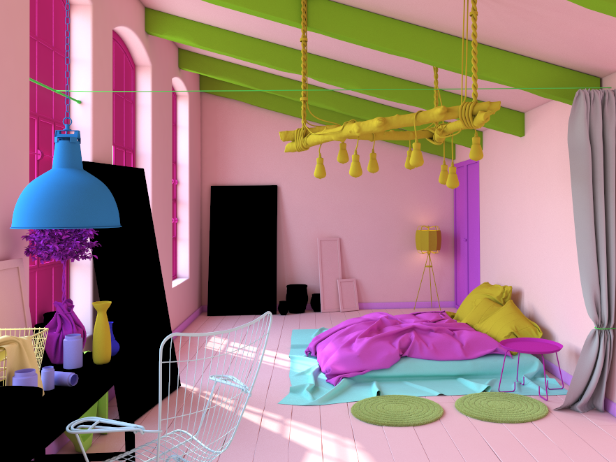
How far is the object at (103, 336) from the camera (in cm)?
393.1
